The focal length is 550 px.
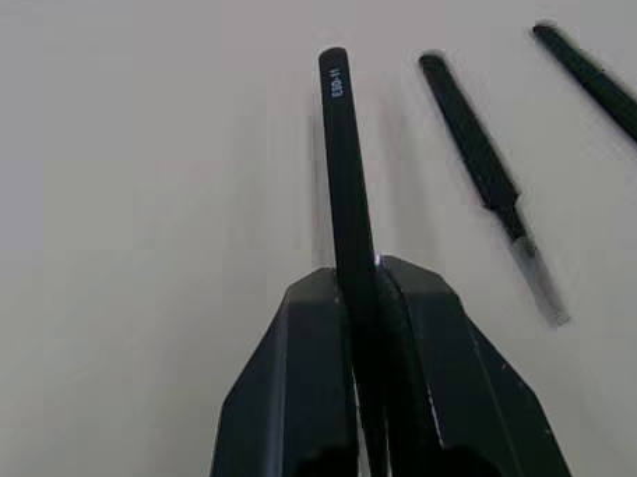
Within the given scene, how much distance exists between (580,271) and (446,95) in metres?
0.075

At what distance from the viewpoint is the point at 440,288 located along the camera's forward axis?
79 mm

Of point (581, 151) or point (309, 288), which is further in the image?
point (581, 151)

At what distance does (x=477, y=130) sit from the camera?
0.167 m

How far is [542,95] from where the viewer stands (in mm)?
180

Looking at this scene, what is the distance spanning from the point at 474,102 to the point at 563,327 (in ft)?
0.283

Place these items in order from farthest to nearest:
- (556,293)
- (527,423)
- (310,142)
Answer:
(310,142) → (556,293) → (527,423)

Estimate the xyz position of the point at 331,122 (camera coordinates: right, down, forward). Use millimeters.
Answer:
(3, -27, 125)

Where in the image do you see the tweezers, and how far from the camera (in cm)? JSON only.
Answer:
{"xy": [348, 158], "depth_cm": 11.6}

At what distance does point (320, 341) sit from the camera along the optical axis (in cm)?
7.0

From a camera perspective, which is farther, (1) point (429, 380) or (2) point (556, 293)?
(2) point (556, 293)

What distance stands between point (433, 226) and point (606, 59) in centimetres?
10.2

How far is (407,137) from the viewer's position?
0.172 m

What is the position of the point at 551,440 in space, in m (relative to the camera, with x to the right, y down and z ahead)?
(0.026, 0.023, 0.063)

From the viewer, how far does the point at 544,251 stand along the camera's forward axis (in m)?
0.138

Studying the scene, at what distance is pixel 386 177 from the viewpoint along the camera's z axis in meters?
0.161

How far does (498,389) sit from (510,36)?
0.175 meters

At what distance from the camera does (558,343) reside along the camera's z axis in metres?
0.121
